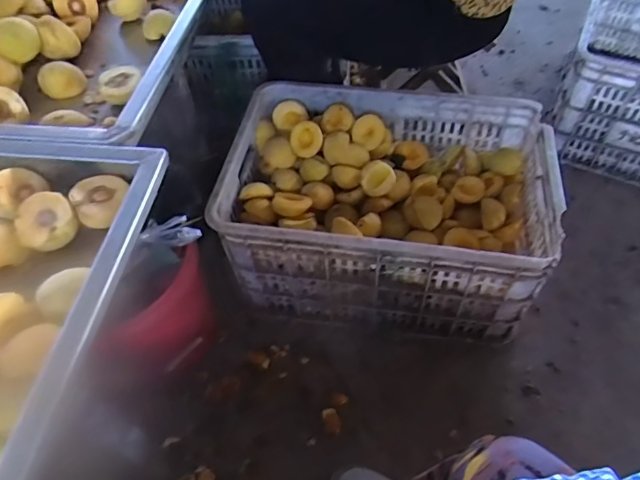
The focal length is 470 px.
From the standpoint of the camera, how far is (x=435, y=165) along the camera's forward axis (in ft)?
2.871

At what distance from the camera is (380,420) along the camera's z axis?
78.4 cm

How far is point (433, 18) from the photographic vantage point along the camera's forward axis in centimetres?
89.7

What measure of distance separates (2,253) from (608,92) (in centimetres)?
107.4

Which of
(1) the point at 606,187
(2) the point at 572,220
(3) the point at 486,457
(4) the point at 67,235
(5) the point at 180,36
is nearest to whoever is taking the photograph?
(3) the point at 486,457

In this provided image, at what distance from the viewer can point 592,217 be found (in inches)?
44.44

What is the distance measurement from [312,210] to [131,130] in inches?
12.99

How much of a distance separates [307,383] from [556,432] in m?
0.415

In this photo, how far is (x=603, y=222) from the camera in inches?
43.45

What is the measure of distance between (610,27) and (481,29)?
638mm

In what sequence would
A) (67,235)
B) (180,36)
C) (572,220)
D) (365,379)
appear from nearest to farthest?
(67,235), (180,36), (365,379), (572,220)

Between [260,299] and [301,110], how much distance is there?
361 millimetres

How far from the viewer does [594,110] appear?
1.012 metres

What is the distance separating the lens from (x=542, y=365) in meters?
0.820

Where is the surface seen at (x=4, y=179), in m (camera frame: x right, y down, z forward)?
(-0.331, -0.064, 0.524)

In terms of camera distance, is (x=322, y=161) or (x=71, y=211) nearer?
(x=71, y=211)

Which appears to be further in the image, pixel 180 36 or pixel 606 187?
pixel 606 187

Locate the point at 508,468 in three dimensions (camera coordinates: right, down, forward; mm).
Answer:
(138, 167, 337)

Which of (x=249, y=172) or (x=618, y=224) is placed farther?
(x=618, y=224)

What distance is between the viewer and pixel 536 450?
0.354 m

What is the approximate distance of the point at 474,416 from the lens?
0.728 meters

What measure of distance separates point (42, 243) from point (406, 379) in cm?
56.8

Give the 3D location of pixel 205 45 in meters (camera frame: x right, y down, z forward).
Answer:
(-0.222, -0.380, 0.943)
